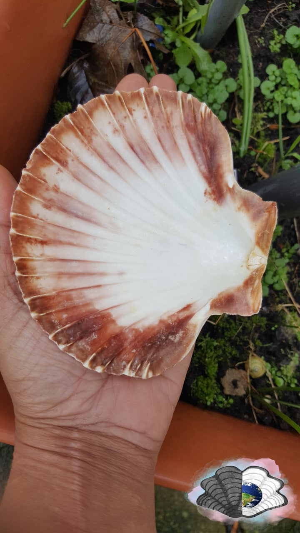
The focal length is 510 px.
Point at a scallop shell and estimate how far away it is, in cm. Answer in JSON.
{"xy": [136, 230], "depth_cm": 22.6}
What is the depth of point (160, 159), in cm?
23.1
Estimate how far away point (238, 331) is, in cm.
31.3
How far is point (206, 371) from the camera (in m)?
0.304
